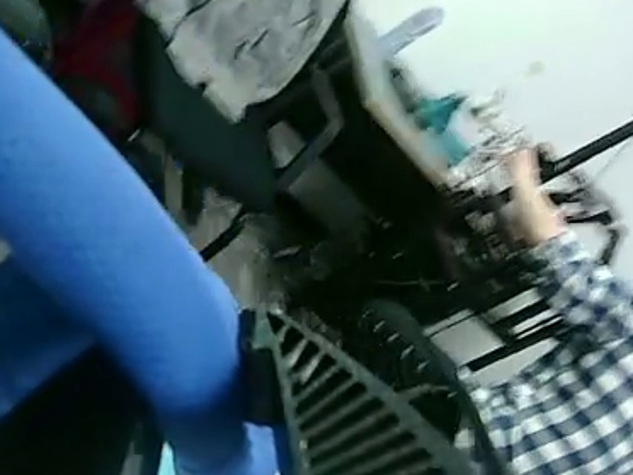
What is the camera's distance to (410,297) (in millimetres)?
2390

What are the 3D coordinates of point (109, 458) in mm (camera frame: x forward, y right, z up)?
(94, -25, -27)

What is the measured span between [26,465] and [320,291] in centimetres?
243.6

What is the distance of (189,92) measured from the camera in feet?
5.849

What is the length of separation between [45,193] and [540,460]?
1736mm

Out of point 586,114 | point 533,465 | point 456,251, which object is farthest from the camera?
point 586,114

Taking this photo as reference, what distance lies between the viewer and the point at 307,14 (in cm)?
195.5

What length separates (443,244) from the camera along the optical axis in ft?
7.465

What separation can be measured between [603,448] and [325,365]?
1.728 meters

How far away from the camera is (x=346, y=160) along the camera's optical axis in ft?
7.756

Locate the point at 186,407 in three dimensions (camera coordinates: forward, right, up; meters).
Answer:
(0.114, -0.019, -0.025)

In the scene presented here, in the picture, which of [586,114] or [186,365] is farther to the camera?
[586,114]

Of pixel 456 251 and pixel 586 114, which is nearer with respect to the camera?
pixel 456 251

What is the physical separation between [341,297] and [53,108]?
2.409 metres

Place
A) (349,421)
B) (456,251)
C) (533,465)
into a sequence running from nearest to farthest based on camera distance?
(349,421) → (533,465) → (456,251)

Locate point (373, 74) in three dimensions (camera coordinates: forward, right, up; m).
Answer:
(2.068, 0.154, 0.442)

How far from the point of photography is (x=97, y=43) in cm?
196.0

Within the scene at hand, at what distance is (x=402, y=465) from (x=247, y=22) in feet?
6.397

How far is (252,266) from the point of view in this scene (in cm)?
241.3

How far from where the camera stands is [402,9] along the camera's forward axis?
8.557 ft

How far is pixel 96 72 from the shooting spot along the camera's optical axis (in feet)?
6.503

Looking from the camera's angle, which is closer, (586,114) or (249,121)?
(249,121)

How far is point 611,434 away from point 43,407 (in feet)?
5.736
